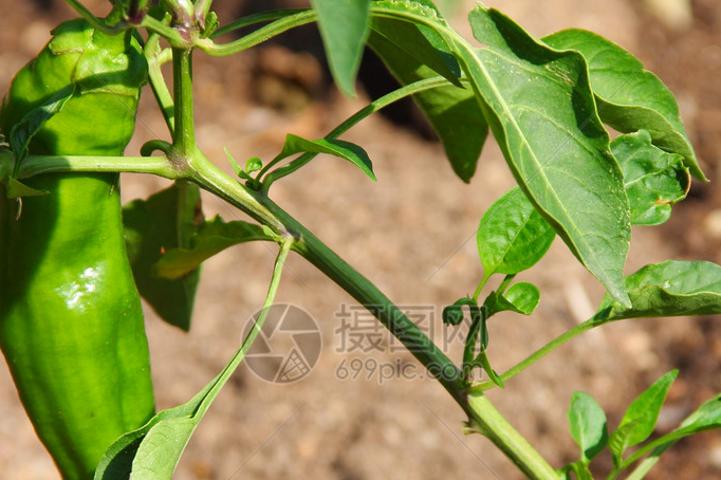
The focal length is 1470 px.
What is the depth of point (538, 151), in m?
0.279
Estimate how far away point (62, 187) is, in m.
0.317
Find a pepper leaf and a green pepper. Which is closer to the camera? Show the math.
Pepper leaf: at (551, 141), depth ≈ 28.0 cm
Green pepper: at (78, 274), depth ≈ 32.9 cm
Depths: 28.0 < 32.9
Closer to the camera: pepper leaf
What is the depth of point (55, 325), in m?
0.330
